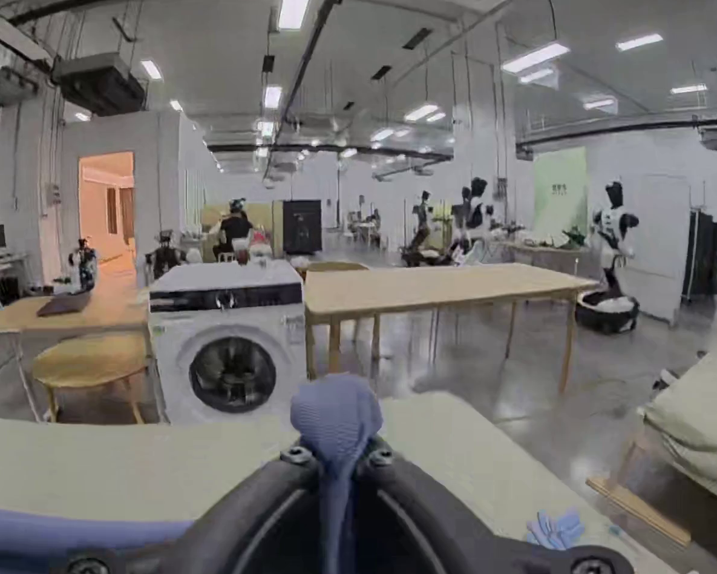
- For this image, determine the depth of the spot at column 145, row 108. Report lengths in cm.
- Roughly 492.6 cm.
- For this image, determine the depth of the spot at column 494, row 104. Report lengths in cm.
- Roughly 579.5 cm.
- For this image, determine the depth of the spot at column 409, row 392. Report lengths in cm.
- Roughly 209.0 cm.
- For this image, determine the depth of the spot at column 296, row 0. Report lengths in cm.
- Roughly 273.3 cm.
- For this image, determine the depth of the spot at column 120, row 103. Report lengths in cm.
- Roughly 417.5 cm.
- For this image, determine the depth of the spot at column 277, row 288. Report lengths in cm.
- Roughly 123.0 cm.
